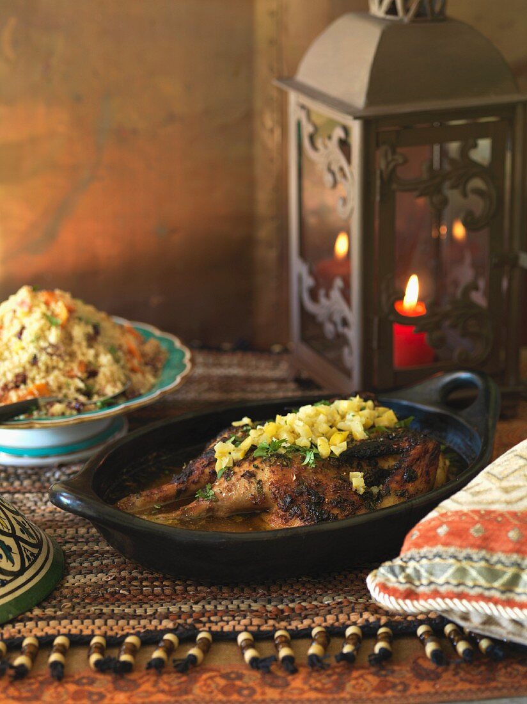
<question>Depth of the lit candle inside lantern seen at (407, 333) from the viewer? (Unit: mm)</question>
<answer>~1647 millimetres</answer>
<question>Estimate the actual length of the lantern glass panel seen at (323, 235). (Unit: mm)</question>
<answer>~290 millimetres</answer>
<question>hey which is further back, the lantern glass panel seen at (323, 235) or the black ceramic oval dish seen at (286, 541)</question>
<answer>the lantern glass panel</answer>
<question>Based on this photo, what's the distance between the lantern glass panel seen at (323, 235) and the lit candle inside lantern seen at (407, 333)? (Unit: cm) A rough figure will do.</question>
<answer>~16 centimetres</answer>
